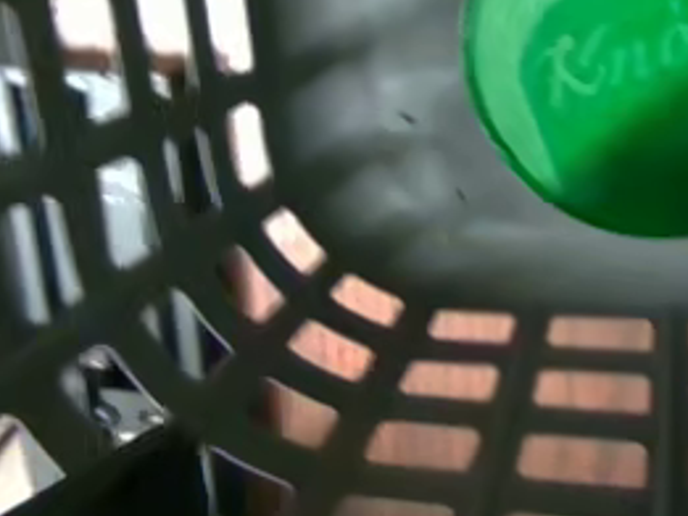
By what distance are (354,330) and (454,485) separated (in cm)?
5.6

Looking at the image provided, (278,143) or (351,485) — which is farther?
(278,143)

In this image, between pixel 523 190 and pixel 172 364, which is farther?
pixel 523 190

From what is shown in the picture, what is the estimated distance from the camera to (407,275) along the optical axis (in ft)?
0.795

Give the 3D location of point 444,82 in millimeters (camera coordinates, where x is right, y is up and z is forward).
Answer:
(26, 46, 226)

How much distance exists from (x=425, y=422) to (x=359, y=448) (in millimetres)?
15

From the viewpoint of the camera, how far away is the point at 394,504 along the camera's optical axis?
17.6cm

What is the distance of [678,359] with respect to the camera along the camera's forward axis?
19.8 centimetres

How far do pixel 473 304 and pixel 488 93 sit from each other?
102mm

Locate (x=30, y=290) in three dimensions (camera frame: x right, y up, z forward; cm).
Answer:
(-5.4, -0.5, 17.0)

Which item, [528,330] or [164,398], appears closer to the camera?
[164,398]

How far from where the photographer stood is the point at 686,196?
13.3 cm

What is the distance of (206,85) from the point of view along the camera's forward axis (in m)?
0.208

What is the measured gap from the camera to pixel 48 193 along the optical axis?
17.2cm

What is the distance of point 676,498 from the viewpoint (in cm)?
16.3

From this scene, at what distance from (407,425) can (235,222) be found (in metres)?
0.064

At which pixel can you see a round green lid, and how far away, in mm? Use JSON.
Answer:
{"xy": [673, 32], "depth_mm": 125}

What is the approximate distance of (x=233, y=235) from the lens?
0.711 feet
